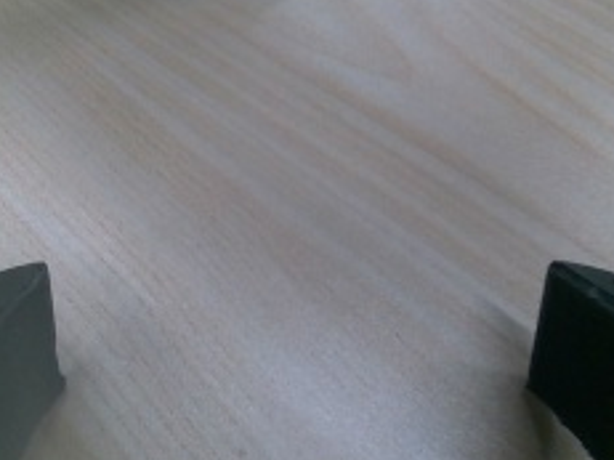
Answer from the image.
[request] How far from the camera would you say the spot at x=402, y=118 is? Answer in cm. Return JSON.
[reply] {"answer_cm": 13.3}
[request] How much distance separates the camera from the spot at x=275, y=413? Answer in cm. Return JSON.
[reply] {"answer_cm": 9.6}
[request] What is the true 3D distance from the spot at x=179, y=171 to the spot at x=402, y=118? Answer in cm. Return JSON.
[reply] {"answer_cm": 5.1}
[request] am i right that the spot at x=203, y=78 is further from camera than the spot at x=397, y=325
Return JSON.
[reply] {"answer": true}
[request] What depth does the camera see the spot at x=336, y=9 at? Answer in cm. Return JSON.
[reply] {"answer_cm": 14.9}
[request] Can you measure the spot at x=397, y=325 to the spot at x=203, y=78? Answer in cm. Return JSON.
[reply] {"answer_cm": 7.2}
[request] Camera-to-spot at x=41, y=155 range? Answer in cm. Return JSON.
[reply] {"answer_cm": 11.9}
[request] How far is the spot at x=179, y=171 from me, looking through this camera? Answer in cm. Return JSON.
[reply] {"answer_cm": 12.0}
